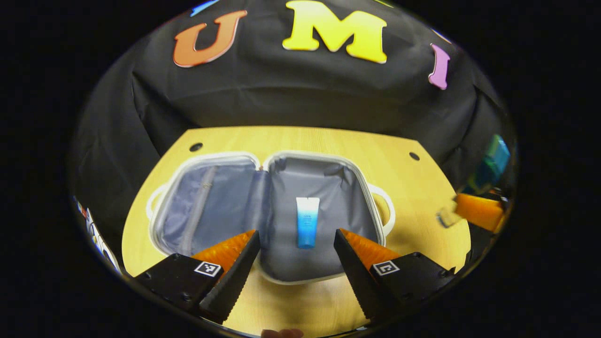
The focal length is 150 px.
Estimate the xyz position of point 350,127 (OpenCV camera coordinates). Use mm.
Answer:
(205, -201, 548)

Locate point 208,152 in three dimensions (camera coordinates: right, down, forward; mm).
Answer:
(-296, -73, 429)

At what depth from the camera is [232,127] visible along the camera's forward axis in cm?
53.1

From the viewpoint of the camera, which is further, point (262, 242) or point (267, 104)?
point (267, 104)

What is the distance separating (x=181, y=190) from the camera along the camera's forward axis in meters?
0.26

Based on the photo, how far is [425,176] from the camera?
400 mm

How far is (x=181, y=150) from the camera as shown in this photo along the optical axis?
1.396ft

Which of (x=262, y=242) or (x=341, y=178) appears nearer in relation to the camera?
(x=262, y=242)

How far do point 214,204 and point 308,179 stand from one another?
0.722 feet

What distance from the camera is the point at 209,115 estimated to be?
1.557 ft

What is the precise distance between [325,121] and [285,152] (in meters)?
0.29

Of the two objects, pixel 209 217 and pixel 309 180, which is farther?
pixel 309 180

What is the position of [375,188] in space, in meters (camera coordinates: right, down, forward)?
(0.177, 0.042, 0.312)

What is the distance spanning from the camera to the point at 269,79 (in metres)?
0.39

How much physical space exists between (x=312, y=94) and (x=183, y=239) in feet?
1.84

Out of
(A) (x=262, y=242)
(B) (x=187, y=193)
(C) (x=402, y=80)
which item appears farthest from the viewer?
(C) (x=402, y=80)

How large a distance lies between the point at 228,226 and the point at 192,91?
0.55 meters

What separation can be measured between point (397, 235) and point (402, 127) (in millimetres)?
530

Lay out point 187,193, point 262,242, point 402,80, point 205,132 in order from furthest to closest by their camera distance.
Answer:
point 205,132, point 402,80, point 187,193, point 262,242

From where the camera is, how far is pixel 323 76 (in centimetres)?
38.2

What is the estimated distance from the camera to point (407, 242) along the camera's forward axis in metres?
0.24

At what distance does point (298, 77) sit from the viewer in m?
0.39

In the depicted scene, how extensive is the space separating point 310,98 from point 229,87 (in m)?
0.28
